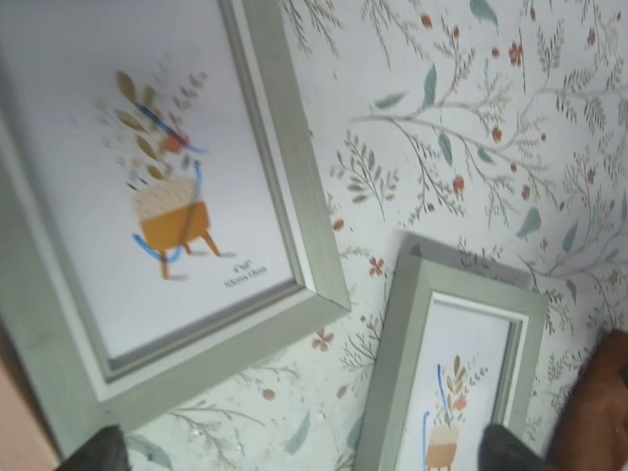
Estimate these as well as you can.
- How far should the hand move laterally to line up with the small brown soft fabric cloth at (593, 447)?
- Roughly 23.0 cm to the right.
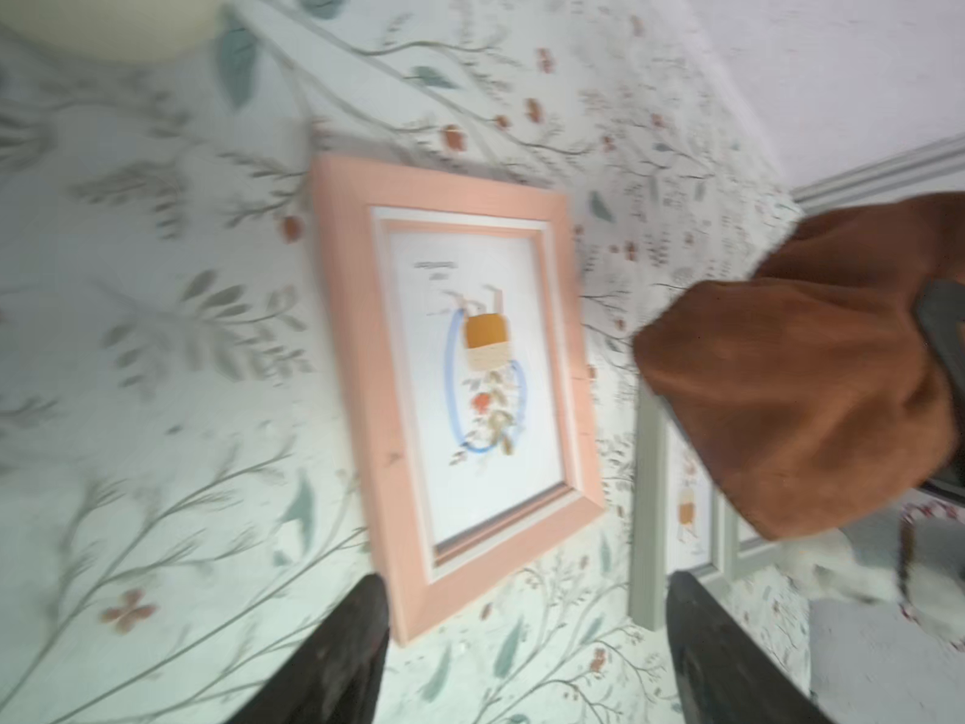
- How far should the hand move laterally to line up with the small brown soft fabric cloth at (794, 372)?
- Roughly 9.0 cm to the right.
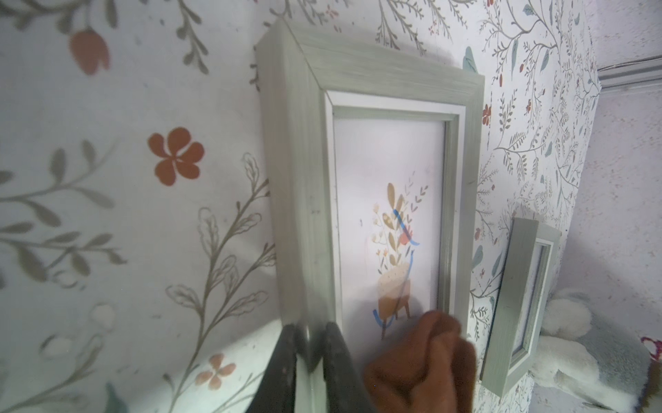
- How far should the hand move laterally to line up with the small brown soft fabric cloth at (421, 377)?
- Roughly 5.6 cm to the right.
